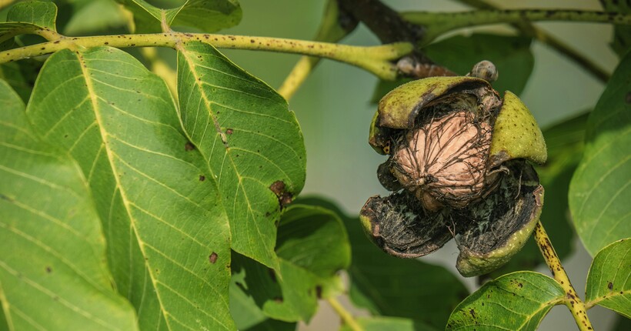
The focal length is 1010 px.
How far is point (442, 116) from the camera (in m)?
0.321
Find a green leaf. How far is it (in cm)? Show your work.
Pixel: (242, 144)
Opposite edges: (201, 42), (276, 269)
Apparent size = √((276 − 201)² + (269 − 42)²) = 239 px
Physical size ≈ 7.3 cm
Depth = focal length × physical size ÷ apparent size = 1010 × 7.3 ÷ 239 = 30.8 cm
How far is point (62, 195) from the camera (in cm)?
26.8
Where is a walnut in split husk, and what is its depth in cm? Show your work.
Pixel: (455, 172)
Opposite edges: (442, 77), (469, 275)
Apparent size = √((469 − 442)² + (275 − 77)²) = 200 px
Physical size ≈ 6.2 cm
Depth = focal length × physical size ÷ apparent size = 1010 × 6.2 ÷ 200 = 31.3 cm
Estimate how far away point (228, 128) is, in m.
0.307
